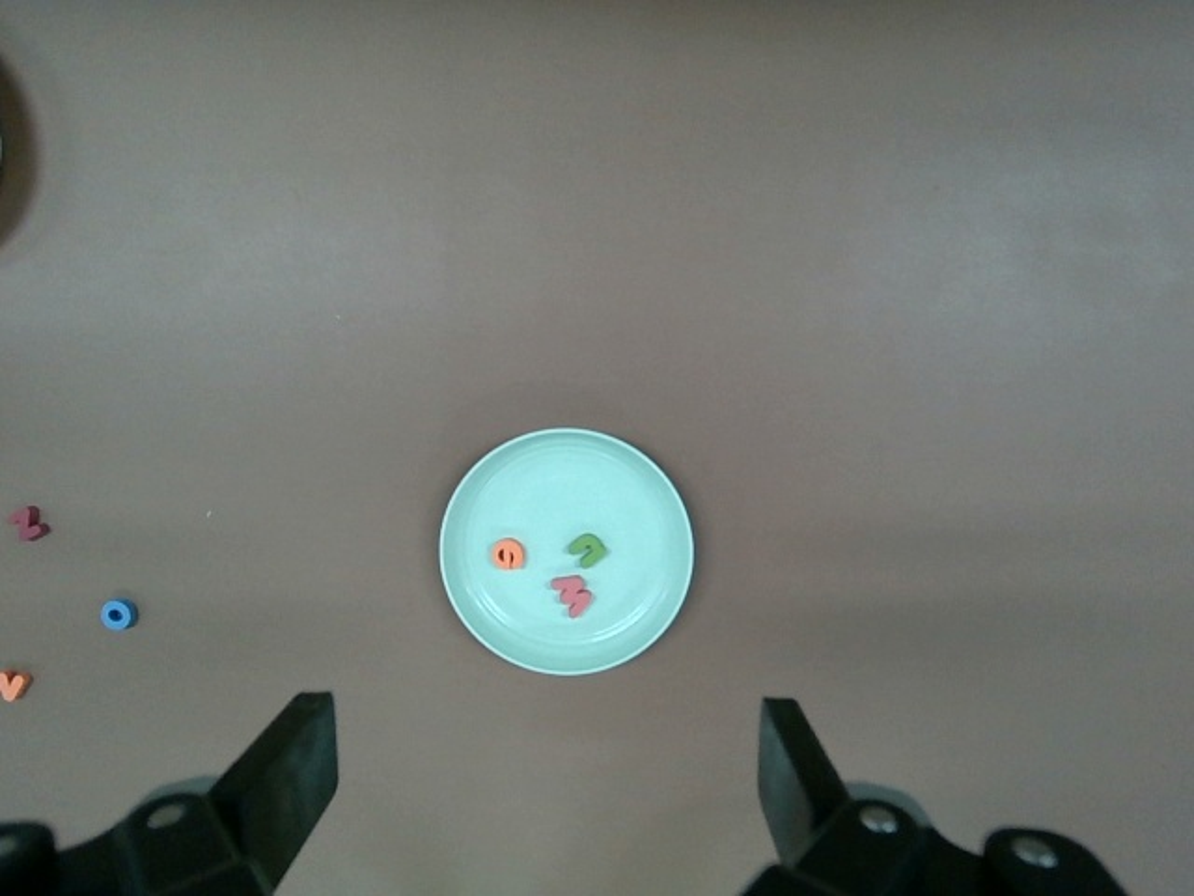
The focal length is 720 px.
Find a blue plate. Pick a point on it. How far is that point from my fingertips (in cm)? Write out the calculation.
Where the fingertips would meet: at (553, 714), depth ≈ 16.4 cm
Blue plate: at (549, 490), depth ≈ 57.7 cm
Forward = object depth - fingertip depth = 57.7 - 16.4 = 41.3 cm
Right of the fingertips ≈ -3.1 cm
Down from the fingertips ≈ -2.9 cm
Total distance = √(forward² + right² + down²) = √(41.3² + (-3.1)² + (-2.9)²) = 41.5 cm
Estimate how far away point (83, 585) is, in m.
0.603
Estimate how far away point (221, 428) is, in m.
0.582
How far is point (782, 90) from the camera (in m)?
0.541
